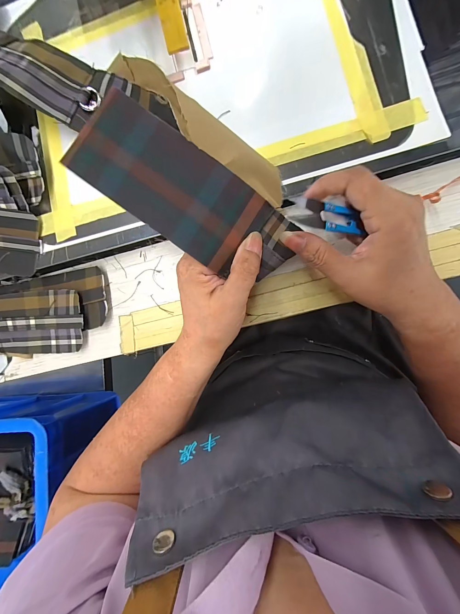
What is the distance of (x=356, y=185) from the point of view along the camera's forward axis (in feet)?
0.596

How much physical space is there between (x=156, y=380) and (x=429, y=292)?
239 millimetres

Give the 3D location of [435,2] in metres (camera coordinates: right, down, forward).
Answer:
(0.214, -0.316, 0.268)

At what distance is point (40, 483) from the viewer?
345 millimetres

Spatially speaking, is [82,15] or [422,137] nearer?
[422,137]

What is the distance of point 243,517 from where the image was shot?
0.157 meters

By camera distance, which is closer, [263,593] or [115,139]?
[263,593]

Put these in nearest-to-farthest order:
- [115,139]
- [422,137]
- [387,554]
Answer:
[387,554] < [115,139] < [422,137]

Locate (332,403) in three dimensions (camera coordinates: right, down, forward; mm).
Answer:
(93, 87, 234)

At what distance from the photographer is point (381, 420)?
0.203 meters

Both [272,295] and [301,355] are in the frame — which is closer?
[272,295]

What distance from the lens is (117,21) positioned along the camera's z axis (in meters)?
0.293

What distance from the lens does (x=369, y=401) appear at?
22.8cm

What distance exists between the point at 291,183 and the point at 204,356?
186mm

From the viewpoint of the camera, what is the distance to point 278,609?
146mm

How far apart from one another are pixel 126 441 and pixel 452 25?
529 mm

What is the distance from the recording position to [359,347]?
0.396m

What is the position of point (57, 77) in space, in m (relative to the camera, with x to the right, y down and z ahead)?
(-0.177, -0.236, 0.266)

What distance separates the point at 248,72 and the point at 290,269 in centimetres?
21.2

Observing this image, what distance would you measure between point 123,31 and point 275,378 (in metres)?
0.439

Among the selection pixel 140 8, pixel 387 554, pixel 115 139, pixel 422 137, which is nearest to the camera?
pixel 387 554

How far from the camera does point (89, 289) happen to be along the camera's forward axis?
0.292 metres

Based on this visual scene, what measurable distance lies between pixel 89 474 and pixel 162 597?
145mm
